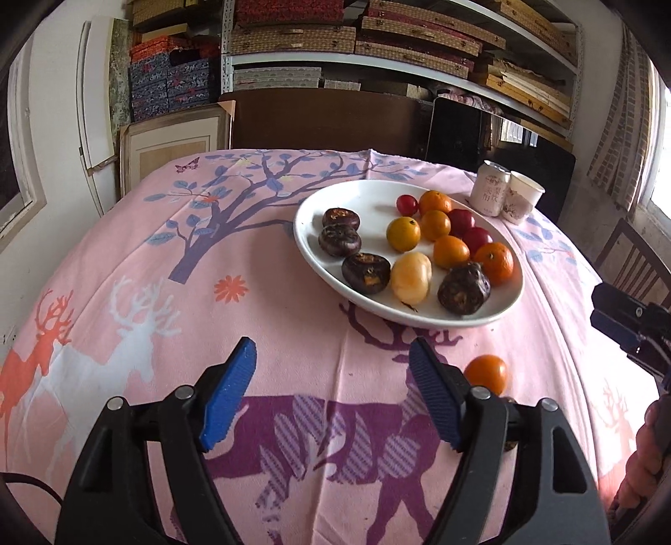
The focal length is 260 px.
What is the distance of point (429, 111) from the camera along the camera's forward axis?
0.904 meters

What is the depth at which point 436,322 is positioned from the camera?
0.163 m

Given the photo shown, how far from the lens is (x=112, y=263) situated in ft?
0.719

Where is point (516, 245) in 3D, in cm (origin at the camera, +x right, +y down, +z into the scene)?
(28.5, -4.8, 32.3)

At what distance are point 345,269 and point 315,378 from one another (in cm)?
9.2

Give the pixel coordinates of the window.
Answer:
(660,184)

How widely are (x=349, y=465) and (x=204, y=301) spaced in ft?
0.563

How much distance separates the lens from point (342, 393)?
160 mm

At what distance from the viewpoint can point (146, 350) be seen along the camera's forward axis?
6.30 inches

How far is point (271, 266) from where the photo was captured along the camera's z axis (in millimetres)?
244

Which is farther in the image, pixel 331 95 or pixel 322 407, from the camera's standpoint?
pixel 331 95

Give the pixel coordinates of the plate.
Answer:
[323, 260]

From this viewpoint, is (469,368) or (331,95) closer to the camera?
(469,368)

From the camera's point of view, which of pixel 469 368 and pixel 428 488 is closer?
pixel 428 488

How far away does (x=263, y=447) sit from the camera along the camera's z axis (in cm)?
12.7

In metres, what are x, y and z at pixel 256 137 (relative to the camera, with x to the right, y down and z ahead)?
(-0.331, -0.604, 0.975)

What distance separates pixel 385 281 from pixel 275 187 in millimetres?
264

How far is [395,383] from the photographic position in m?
0.167

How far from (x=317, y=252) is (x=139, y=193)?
14.66 inches
